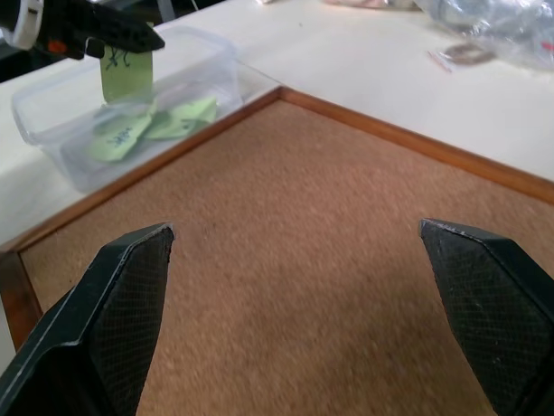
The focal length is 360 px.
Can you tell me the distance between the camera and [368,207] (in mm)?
235

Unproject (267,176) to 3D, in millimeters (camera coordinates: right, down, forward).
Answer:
(-7, -24, 277)

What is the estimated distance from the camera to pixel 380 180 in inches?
9.90

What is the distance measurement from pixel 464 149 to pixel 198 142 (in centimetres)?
21.6

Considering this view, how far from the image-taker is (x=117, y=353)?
6.4 centimetres

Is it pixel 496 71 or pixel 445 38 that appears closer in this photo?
pixel 496 71

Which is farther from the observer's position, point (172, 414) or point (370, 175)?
point (370, 175)

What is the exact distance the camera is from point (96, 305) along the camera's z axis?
0.060 meters

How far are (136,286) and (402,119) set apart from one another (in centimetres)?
29.4

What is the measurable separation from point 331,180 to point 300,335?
12.0cm

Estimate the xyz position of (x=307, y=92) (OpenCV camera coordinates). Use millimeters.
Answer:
(33, -125, 388)

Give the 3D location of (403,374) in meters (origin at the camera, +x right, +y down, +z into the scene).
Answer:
(0.056, 0.074, 0.159)

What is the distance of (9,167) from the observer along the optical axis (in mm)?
374

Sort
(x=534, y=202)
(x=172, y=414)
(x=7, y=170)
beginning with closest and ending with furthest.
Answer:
(x=172, y=414)
(x=534, y=202)
(x=7, y=170)

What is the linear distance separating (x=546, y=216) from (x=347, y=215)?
0.365 ft

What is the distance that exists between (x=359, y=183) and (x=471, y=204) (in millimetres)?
71

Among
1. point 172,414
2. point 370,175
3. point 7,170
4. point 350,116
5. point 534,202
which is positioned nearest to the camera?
point 172,414

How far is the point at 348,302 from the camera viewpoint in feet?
0.621

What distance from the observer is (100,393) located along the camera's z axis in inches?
2.35

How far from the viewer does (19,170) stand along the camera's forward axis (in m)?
0.367

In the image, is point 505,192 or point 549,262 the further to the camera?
point 505,192

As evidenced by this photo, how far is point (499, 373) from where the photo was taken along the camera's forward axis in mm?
70

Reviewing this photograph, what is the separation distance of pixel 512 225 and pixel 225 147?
0.222m
